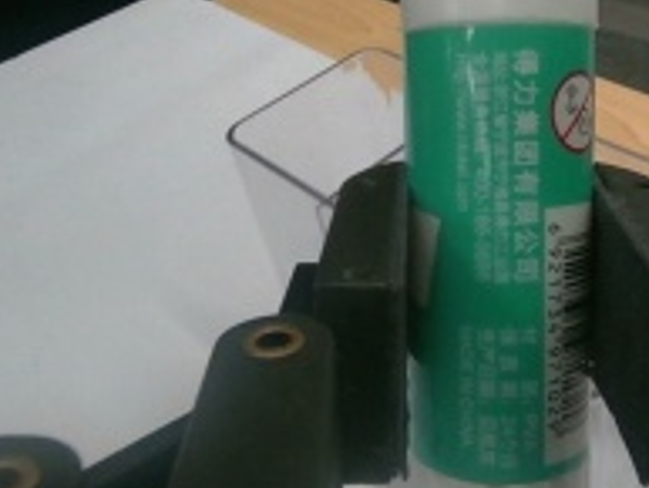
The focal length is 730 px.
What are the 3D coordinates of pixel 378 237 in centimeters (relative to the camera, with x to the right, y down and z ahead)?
(0.6, -0.1, 8.5)

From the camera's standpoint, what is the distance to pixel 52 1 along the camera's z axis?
0.805m

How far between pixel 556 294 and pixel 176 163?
0.326 meters

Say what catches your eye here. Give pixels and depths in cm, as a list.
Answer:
- glue stick [495, 186]: 8.6 cm

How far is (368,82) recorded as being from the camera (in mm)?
251

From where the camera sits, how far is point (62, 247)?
360 millimetres

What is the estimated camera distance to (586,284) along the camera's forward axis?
0.089 meters

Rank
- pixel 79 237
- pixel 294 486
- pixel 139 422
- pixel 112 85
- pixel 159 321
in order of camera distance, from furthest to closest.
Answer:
pixel 112 85, pixel 79 237, pixel 159 321, pixel 139 422, pixel 294 486

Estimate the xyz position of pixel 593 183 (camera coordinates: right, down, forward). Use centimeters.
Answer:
(3.5, -0.8, 9.0)

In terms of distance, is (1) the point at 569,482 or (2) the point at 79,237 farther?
(2) the point at 79,237

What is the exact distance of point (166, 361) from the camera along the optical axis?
0.297m

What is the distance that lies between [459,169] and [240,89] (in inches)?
14.37

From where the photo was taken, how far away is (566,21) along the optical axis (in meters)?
0.082

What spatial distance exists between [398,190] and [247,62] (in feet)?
1.249

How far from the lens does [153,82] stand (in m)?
0.457

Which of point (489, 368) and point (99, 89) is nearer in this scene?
point (489, 368)

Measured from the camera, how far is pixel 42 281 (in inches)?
13.55

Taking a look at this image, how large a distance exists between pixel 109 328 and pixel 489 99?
0.260 meters
